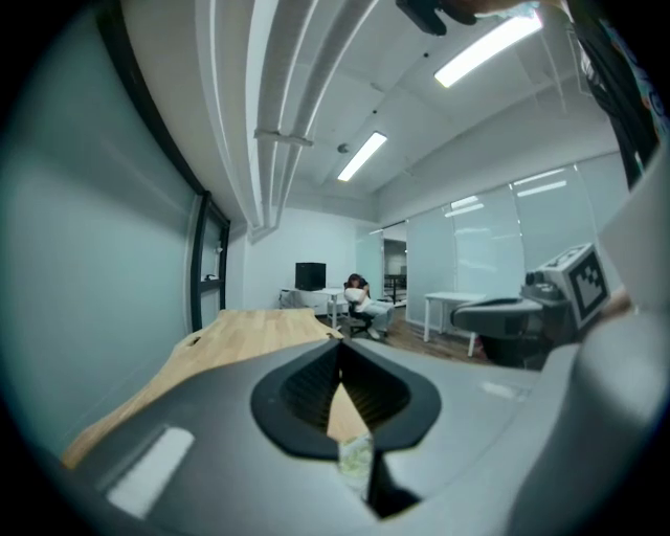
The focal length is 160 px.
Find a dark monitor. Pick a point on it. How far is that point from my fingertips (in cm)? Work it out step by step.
Where the fingertips would meet: pixel (347, 334), depth ≈ 11.0 cm
Dark monitor: pixel (310, 274), depth ≈ 275.2 cm
Forward = object depth - fingertip depth = 275.2 - 11.0 = 264.2 cm
Right of the fingertips ≈ -47.0 cm
Down from the fingertips ≈ 17.4 cm
Distance = √(forward² + right² + down²) = √(264.2² + (-47.0)² + 17.4²) = 268.9 cm
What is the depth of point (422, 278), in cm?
316.6
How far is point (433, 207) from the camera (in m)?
2.945
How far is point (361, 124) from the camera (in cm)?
221.9
